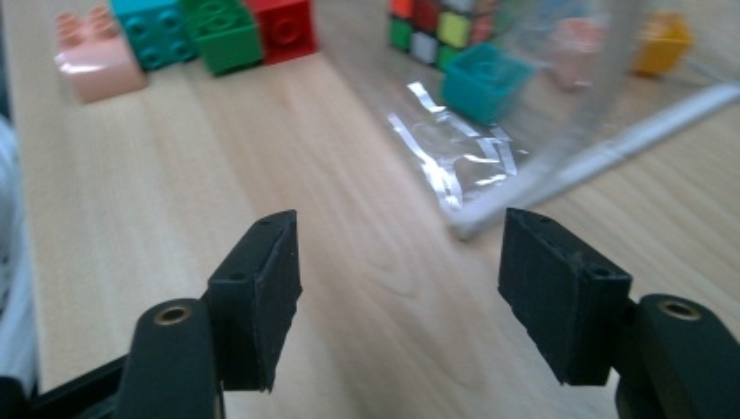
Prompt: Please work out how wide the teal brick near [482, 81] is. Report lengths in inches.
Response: Approx. 1.3 inches

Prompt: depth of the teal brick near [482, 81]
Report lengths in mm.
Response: Approx. 182 millimetres

